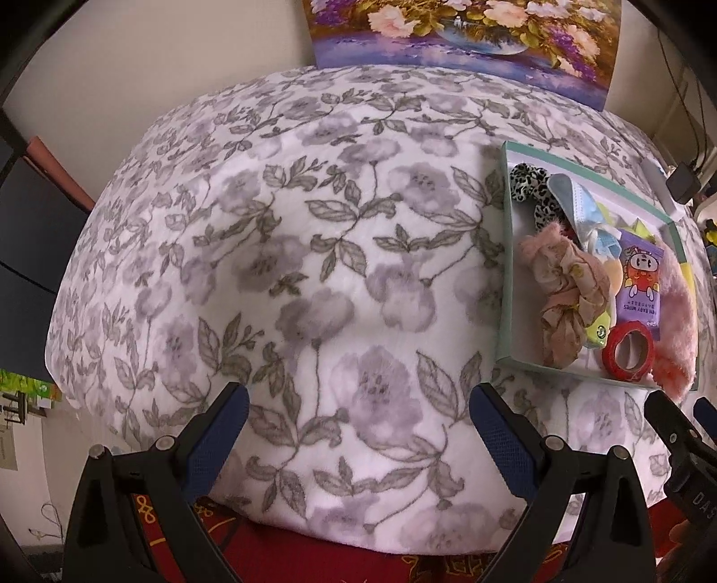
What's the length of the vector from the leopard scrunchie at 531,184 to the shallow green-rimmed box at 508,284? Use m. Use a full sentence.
The distance from the leopard scrunchie at 531,184 to the shallow green-rimmed box at 508,284 is 0.11 m.
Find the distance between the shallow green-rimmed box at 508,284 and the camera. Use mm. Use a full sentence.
Measured from the camera, the shallow green-rimmed box at 508,284 is 184 mm away.
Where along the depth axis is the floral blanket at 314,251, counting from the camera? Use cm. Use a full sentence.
The distance from the camera to the floral blanket at 314,251 is 24 cm.
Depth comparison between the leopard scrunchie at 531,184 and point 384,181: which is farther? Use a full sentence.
Of the pair the leopard scrunchie at 531,184 and point 384,181, the one farther out is point 384,181.
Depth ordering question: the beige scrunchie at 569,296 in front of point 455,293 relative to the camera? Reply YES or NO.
YES
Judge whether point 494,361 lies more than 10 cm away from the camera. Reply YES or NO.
YES
